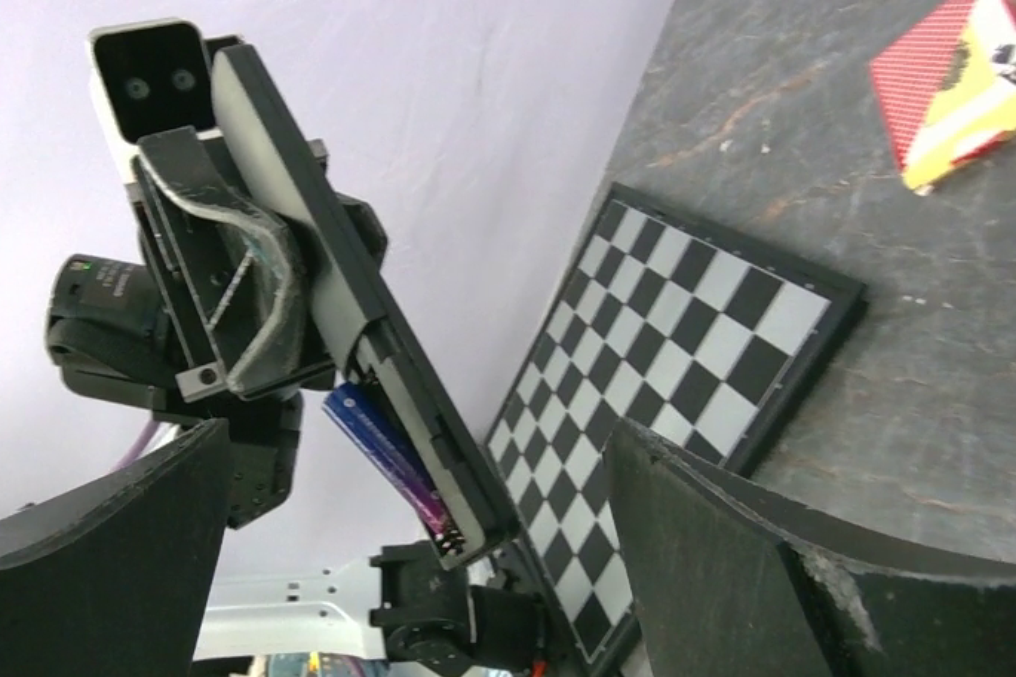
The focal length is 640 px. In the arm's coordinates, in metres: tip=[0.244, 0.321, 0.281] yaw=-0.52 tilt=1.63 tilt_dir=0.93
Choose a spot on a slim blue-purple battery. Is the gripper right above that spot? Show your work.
Slim blue-purple battery: at (352, 411)
Spot straight below the gripper: (418, 430)
Gap right in the picture ≈ -0.006 m
Gap up in the picture ≈ 0.005 m
Picture right, in the arm's axes = (cos(yaw), sin(yaw)) = (cos(-0.52), sin(-0.52)) = (0.868, -0.497)
Picture up, in the arm's axes = (-sin(yaw), cos(yaw)) = (0.497, 0.868)
Move = gap right × picture right + gap up × picture up = -0.006 × (0.868, -0.497) + 0.005 × (0.497, 0.868) = (-0.003, 0.007) m
New position = tip + move = (0.244, 0.321) + (-0.003, 0.007) = (0.241, 0.328) m
Length of the move = √((-0.003)² + 0.007²) = 0.008 m
Lined up (within 0.02 m)? 0.008 < 0.02, so yes
